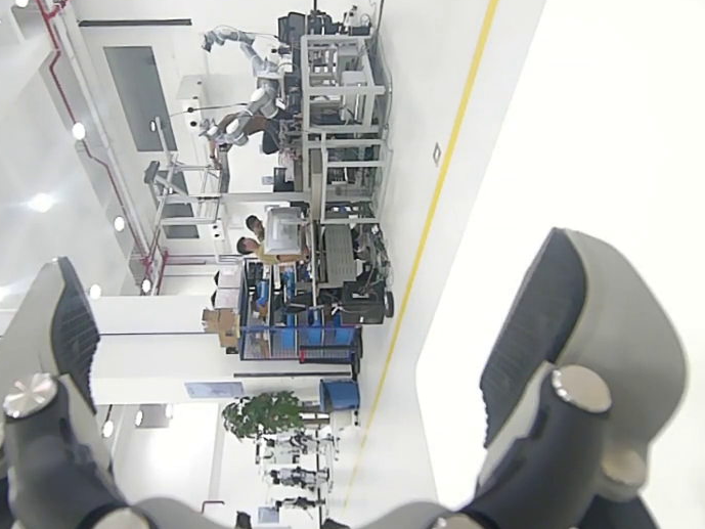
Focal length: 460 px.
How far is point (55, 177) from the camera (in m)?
6.054
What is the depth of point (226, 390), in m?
5.967
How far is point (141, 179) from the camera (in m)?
7.275
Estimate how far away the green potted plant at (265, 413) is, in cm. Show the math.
Physical span ≈ 106.8 cm
Edges: (224, 422), (299, 407)
Span in pixels = √((299 − 224)² + (422 − 407)²) = 76 px
Depth = focal length × physical span / span in pixels = 460 × 106.8 / 76 = 646.4 cm
